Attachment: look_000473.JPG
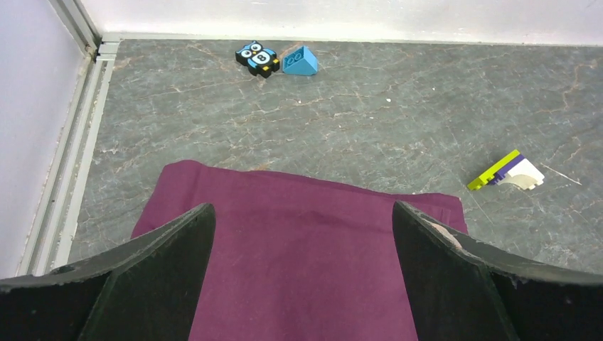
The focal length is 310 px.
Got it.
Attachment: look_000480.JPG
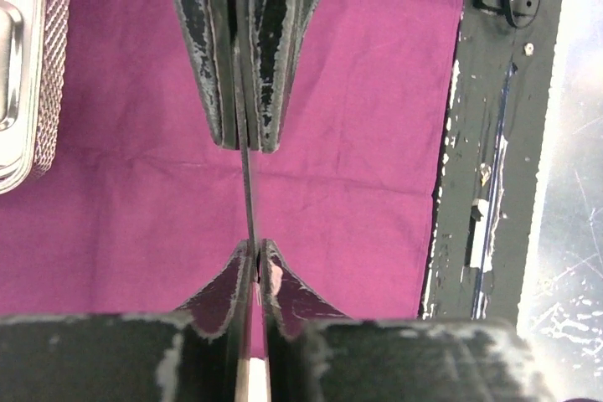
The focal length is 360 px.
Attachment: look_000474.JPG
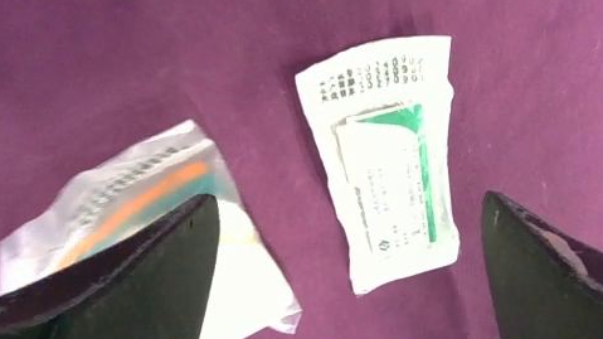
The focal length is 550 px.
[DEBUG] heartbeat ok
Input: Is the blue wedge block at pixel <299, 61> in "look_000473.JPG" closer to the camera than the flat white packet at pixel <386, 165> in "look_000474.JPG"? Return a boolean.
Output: false
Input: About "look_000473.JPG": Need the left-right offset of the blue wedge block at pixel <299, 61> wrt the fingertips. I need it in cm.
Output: left: 0.8cm
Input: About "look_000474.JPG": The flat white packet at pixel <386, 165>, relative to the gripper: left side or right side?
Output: right
